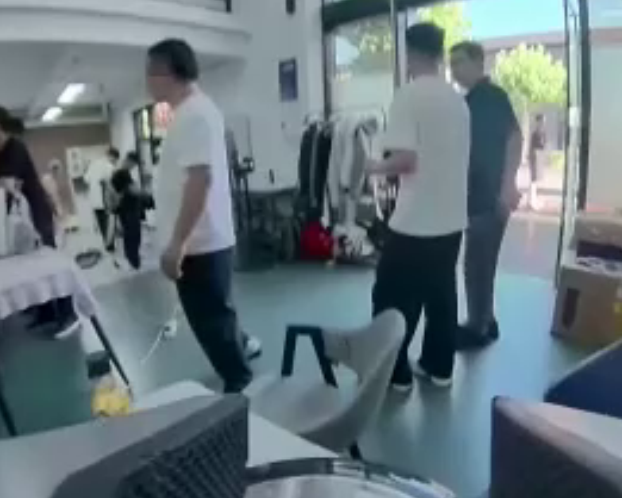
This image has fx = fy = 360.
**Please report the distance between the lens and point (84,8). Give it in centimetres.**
306 centimetres

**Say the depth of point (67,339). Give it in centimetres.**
289 centimetres

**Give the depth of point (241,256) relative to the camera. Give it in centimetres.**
457 centimetres

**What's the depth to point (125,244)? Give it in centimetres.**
513 centimetres

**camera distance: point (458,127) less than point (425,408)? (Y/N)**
Y

